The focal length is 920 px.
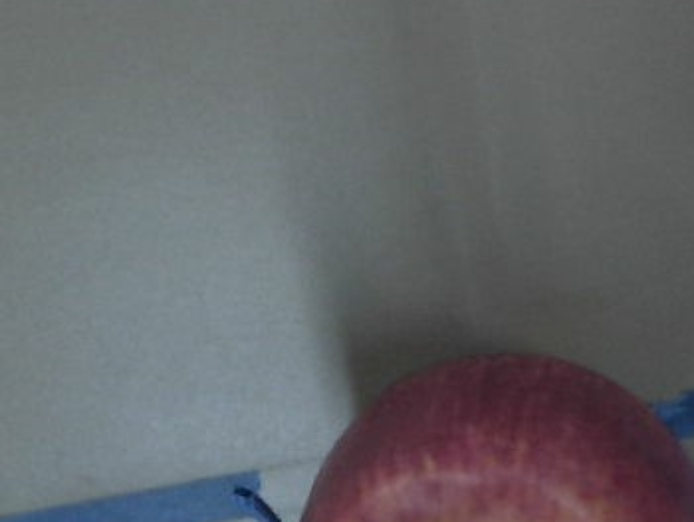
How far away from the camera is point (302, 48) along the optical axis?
0.589ft

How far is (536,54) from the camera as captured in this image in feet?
0.570

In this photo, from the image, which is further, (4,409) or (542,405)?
(4,409)

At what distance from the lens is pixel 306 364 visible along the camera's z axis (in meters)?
0.190

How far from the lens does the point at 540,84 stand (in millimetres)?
175

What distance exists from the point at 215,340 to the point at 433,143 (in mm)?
60

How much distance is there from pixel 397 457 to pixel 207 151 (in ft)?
0.259

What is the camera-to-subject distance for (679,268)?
17.6 cm

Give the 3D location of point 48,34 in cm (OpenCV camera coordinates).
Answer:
(-5.7, -4.3, 18.6)

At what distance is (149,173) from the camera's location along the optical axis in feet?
0.615

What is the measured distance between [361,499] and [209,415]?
0.068 m

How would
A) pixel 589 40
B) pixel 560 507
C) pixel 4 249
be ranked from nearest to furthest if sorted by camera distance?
pixel 560 507 → pixel 589 40 → pixel 4 249

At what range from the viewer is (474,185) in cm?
17.9

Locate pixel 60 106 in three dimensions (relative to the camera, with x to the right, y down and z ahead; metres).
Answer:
(-0.055, -0.030, 0.188)

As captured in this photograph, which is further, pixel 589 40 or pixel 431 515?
pixel 589 40

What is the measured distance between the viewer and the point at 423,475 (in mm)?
131

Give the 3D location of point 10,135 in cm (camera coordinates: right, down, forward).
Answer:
(-6.5, -2.4, 19.0)

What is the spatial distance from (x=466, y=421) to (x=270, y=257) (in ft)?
0.214

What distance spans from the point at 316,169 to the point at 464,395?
61 mm

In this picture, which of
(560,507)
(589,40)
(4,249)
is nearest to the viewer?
(560,507)

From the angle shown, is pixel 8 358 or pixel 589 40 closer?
pixel 589 40

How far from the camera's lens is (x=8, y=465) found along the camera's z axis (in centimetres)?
20.2
